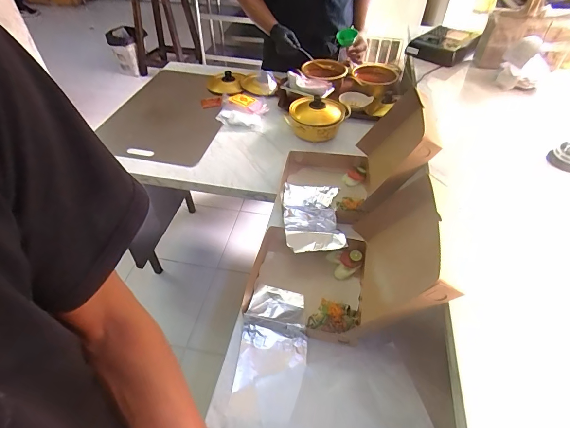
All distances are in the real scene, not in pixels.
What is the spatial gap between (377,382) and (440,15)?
7.816 ft

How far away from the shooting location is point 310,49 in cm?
141.0

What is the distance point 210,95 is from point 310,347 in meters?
1.041

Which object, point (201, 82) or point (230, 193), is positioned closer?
point (230, 193)

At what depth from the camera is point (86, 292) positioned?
0.947ft

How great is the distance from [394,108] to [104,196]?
74.2 centimetres

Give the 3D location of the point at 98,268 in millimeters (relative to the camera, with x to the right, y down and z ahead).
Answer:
(-157, 46, 291)

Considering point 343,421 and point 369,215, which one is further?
point 369,215

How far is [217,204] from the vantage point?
191.7cm

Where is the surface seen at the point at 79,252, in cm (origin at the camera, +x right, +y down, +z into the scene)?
(-16.0, 3.0, 26.9)

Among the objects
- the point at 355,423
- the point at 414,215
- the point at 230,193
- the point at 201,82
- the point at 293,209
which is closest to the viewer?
the point at 355,423

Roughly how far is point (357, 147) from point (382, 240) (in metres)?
0.321

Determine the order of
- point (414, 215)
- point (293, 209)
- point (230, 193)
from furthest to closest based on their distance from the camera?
1. point (230, 193)
2. point (293, 209)
3. point (414, 215)

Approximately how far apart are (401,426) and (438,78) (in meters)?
0.905

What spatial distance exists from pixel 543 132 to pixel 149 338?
1096 millimetres

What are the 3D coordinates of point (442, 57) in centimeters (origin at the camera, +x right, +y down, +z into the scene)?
(47.6, -47.3, 104.4)

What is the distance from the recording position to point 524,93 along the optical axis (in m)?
0.909

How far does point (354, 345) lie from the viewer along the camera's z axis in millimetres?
640

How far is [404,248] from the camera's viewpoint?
2.357ft

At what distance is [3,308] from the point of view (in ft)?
0.596

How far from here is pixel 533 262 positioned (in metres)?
1.055

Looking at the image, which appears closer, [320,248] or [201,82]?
[320,248]

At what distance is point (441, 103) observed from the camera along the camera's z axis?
1000mm
